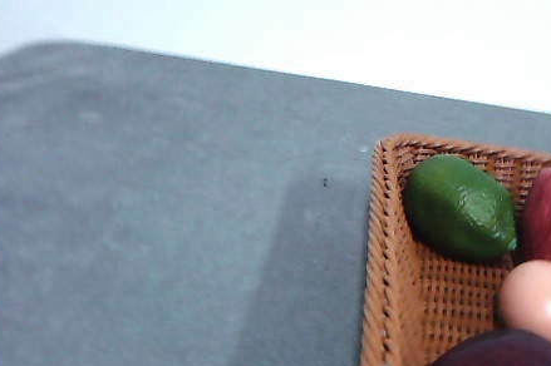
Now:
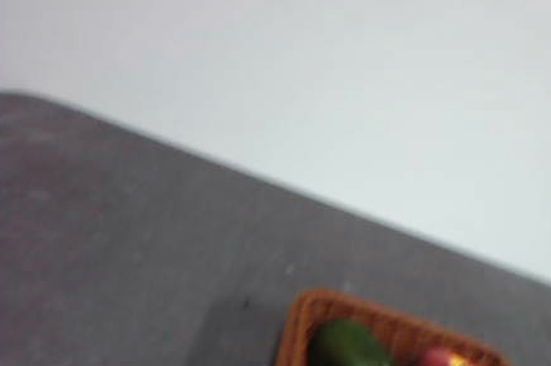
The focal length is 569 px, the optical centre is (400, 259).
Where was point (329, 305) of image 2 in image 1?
[416, 148]
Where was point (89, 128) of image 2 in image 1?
[129, 59]
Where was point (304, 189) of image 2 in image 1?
[360, 80]
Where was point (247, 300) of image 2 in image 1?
[325, 178]
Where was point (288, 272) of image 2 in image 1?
[362, 151]
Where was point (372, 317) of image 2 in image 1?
[467, 154]
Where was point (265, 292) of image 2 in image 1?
[342, 170]
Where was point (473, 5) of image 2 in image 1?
out of view
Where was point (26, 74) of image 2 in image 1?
[56, 19]
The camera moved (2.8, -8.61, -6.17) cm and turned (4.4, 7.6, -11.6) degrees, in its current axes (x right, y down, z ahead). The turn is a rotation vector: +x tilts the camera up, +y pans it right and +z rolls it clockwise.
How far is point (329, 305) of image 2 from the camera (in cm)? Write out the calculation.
In image 1: (416, 148)
Lens distortion: small
Corrected for the turn = (416, 148) rotated by (-4.4, -7.6, 11.6) degrees = (359, 190)
Disparity in y = 190 - 305 = -115 px
Pixels from centre = 190 - 259 = -69 px
Depth = (focal length * move down - pixels from centre * move ahead) / disparity = (569 * (-8.61) - (-69) * (-6.17)) / (-115) = (-4899.09 - 425.73) / (-115) = -5324.82 / (-115) = 46.3 cm
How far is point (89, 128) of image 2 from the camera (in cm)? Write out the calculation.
In image 1: (129, 59)
Lens distortion: small
Corrected for the turn = (129, 59) rotated by (-4.4, -7.6, 11.6) degrees = (85, 35)
Disparity in y = 35 - 128 = -93 px
Pixels from centre = 35 - 259 = -224 px
Depth = (focal length * move down - pixels from centre * move ahead) / disparity = (569 * (-8.61) - (-224) * (-6.17)) / (-93) = (-4899.09 - 1382.08) / (-93) = -6281.17 / (-93) = 67.5 cm
